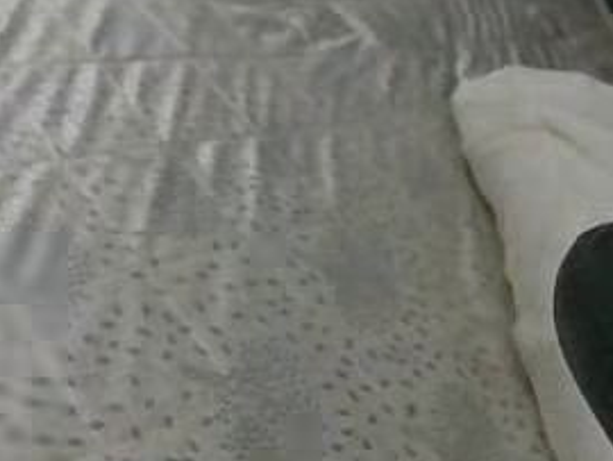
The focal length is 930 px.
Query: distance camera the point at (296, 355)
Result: Roughly 23.6 in from the viewpoint.
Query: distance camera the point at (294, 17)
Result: Roughly 37.4 in from the viewpoint.
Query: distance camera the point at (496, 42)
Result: Roughly 45.9 in from the viewpoint.
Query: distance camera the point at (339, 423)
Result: Roughly 22.7 in from the viewpoint.
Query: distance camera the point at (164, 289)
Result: Roughly 22.9 in from the viewpoint.
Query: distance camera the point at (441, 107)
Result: Roughly 38.0 in from the viewpoint.
